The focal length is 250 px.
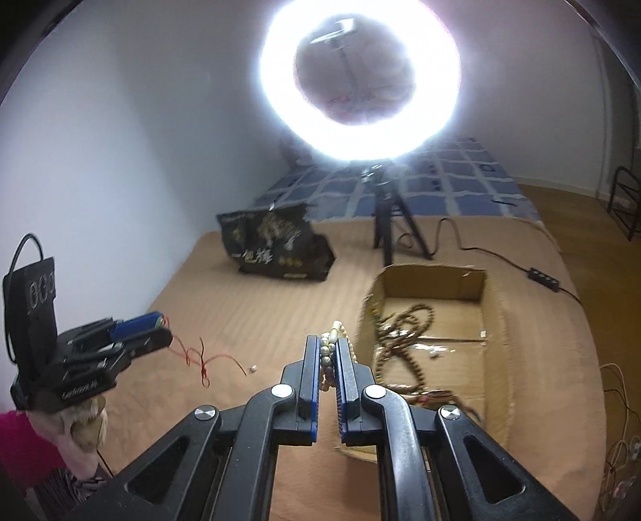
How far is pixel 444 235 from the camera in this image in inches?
18.63

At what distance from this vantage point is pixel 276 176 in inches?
43.50

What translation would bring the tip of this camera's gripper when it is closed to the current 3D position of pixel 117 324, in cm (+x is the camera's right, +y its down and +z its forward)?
(-19.0, 0.7, 3.8)

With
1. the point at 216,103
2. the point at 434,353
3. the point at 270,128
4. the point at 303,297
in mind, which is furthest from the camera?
the point at 270,128

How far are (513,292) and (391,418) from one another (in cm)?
39.1

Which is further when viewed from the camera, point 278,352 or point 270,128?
point 270,128

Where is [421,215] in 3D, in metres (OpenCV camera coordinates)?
(0.246, -0.156, 0.566)

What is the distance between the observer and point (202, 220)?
29.33 inches

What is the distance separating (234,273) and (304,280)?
0.194 meters

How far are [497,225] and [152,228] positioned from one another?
0.895 m

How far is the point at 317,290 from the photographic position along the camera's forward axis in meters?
0.450

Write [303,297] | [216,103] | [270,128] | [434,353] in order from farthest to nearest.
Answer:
[270,128] > [216,103] > [303,297] > [434,353]

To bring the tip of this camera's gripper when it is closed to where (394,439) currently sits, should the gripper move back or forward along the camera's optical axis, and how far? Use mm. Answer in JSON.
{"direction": "back", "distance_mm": 74}

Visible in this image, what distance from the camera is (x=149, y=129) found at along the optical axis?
48.8 centimetres

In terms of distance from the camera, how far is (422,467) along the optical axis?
0.144 ft

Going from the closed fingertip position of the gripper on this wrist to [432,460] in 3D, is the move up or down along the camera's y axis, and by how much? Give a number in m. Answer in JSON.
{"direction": "down", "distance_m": 0.021}

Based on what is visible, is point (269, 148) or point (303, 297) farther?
point (269, 148)

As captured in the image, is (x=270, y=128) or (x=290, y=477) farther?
(x=270, y=128)

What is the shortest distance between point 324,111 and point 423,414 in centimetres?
36.4

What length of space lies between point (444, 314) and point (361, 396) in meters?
0.300

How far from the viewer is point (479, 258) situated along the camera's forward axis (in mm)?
396

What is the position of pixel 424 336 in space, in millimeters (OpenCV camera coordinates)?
(140, 80, 313)

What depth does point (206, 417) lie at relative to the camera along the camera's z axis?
6.2 centimetres

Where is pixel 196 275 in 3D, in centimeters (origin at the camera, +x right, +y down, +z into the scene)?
(-33.9, -0.6, 60.3)

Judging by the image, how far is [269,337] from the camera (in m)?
0.394

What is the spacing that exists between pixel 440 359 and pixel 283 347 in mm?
232

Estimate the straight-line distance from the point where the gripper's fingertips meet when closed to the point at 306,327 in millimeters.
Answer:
266
